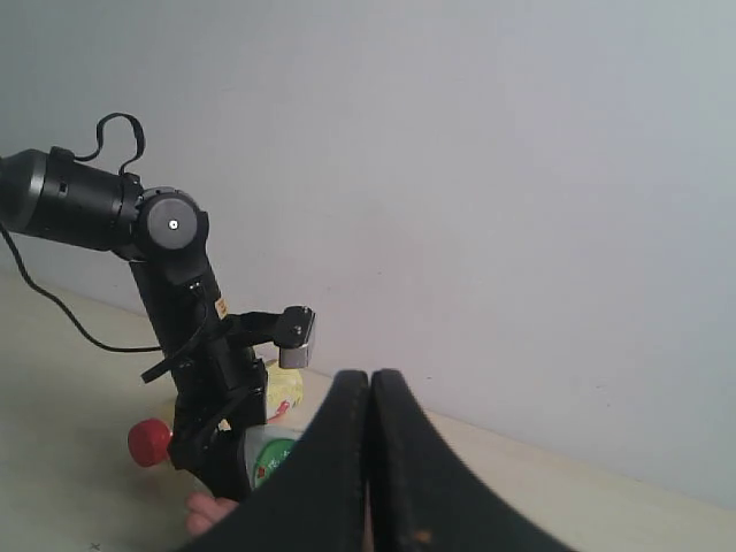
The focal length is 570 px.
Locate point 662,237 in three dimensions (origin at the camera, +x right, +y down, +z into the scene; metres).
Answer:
(0.324, -0.018, 0.624)

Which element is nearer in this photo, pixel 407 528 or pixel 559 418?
pixel 407 528

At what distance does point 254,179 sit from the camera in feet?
2.514

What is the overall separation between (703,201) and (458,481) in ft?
2.088

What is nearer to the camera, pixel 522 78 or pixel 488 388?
pixel 522 78

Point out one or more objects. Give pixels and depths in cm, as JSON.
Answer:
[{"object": "pale wall", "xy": [518, 173], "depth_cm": 65.6}]

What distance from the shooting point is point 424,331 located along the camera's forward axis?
0.736m

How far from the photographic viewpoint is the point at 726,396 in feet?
2.098

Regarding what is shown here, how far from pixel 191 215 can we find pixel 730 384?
60.3 centimetres

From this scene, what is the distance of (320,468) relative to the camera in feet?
0.258

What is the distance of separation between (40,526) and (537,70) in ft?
2.085

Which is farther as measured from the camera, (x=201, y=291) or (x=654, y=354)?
(x=654, y=354)

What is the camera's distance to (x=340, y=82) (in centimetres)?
69.9

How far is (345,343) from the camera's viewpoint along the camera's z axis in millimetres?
777

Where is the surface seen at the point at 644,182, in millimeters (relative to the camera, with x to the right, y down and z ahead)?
(301, -78, 618)

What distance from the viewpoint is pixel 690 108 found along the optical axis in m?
0.589

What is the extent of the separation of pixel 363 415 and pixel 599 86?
0.609 metres

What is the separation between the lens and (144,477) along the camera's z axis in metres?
0.532
